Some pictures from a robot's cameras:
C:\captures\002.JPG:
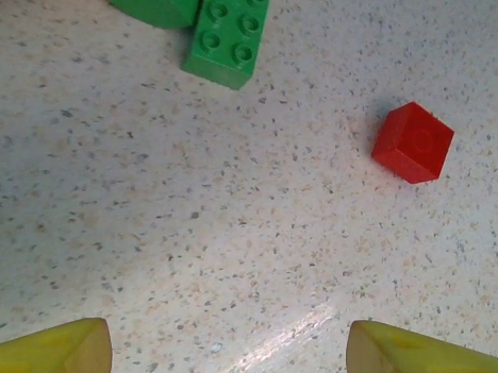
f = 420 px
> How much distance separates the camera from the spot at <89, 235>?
17.8 centimeters
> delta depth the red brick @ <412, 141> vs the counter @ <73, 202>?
4.7 centimeters
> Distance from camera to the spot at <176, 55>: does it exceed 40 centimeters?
no
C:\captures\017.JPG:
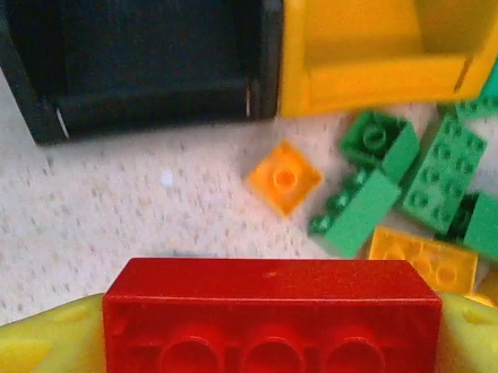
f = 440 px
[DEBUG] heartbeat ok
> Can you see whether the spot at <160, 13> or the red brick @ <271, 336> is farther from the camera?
the spot at <160, 13>
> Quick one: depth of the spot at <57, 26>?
23.8 centimeters
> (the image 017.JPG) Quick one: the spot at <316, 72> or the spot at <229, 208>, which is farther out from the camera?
the spot at <229, 208>
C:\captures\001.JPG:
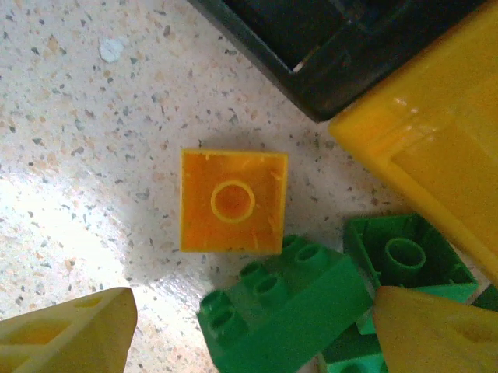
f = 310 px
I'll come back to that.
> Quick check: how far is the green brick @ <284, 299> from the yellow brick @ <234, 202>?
3.2 centimeters
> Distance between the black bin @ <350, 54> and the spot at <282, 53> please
1.7 centimeters
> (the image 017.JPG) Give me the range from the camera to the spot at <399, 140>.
23.9 centimeters
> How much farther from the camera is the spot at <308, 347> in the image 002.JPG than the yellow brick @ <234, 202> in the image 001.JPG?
11.5 centimeters
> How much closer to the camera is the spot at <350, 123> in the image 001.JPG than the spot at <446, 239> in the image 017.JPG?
17.7 centimeters
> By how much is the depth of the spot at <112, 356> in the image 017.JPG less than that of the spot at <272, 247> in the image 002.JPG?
12.8 centimeters
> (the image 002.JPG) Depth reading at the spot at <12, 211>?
16.7 centimeters
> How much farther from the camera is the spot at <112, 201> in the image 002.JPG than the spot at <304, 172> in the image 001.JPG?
6.9 centimeters
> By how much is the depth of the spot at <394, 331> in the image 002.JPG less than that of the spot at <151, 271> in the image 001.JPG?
3.3 centimeters
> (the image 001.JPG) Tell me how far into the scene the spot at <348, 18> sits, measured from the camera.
6.2 centimeters
